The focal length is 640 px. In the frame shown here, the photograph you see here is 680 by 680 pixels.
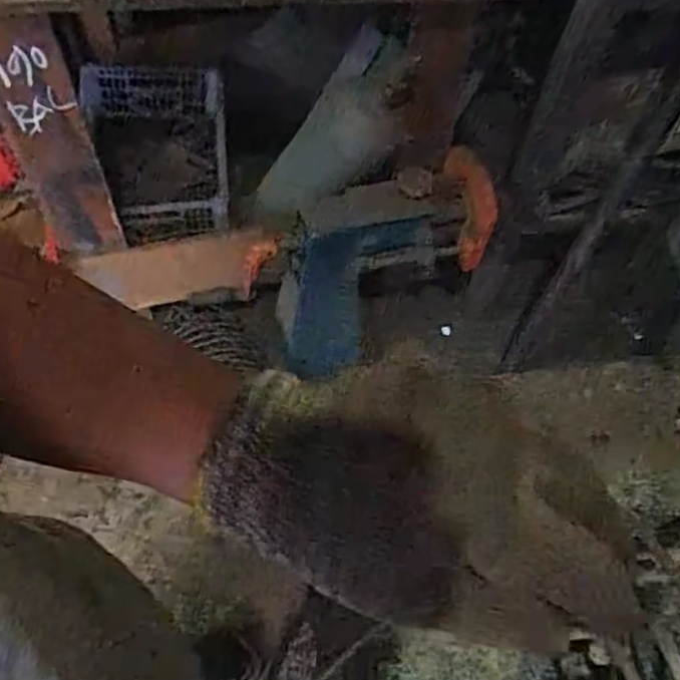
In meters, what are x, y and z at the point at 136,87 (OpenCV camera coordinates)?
(-0.469, -0.582, 1.481)

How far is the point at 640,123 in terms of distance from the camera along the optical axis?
105.9cm

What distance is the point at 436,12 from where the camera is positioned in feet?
3.412

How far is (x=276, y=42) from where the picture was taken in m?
1.345

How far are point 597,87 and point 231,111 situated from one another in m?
0.814

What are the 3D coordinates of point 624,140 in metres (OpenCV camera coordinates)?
(0.484, -0.339, 1.094)

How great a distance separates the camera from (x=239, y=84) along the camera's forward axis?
4.832 ft

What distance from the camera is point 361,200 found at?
3.732ft

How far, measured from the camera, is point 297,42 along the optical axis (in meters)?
1.335

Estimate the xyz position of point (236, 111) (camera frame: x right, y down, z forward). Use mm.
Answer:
(-245, -537, 1513)

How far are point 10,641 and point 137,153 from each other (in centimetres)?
162.2

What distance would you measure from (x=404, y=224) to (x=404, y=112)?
0.235 m

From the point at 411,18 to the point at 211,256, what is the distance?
1.860 feet

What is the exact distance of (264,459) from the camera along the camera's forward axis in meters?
0.242

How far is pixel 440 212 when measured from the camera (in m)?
1.149

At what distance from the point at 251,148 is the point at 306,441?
4.775ft

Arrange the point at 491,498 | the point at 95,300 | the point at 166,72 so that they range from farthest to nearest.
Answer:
the point at 166,72
the point at 95,300
the point at 491,498

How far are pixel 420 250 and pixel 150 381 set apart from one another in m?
0.954

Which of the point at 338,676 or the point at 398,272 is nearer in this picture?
the point at 338,676

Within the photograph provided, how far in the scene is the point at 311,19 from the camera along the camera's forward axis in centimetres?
125.3

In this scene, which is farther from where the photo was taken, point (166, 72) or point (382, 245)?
point (166, 72)

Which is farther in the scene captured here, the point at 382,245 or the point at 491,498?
the point at 382,245

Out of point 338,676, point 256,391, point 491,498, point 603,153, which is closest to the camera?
point 491,498
